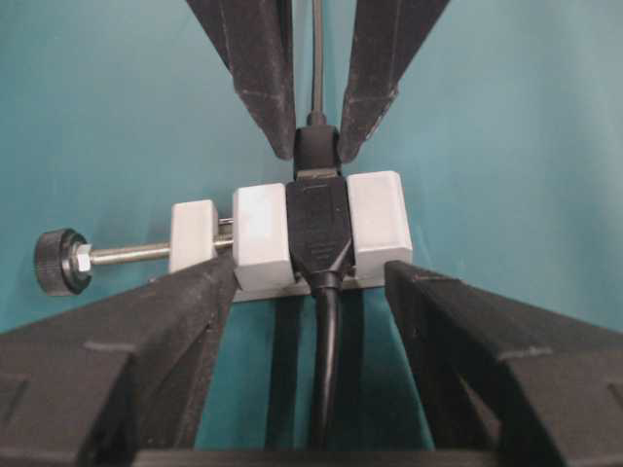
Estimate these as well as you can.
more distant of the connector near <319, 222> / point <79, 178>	Point <79, 178>
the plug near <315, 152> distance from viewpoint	16.4cm
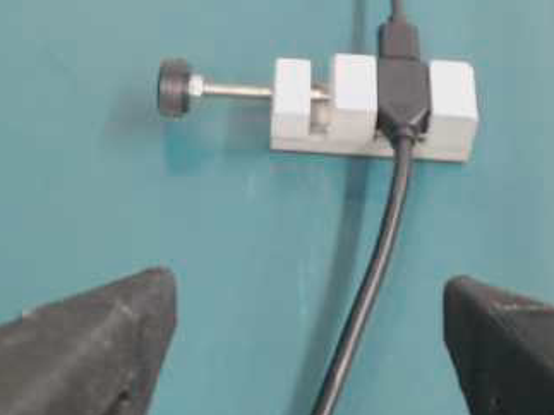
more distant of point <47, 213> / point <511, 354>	Point <47, 213>
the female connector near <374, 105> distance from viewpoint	33.7cm
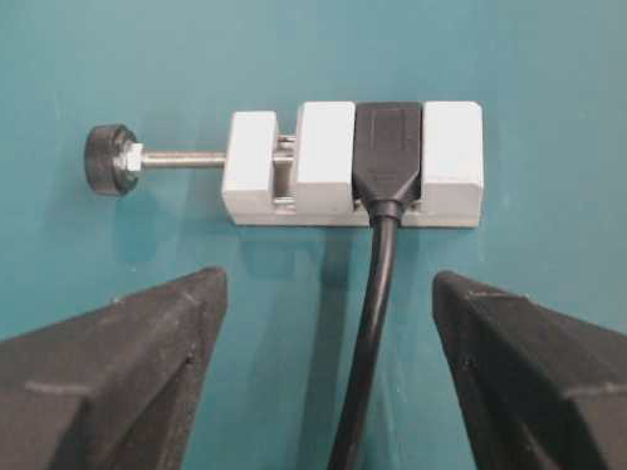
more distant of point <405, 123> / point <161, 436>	Point <405, 123>
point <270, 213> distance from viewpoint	19.7cm
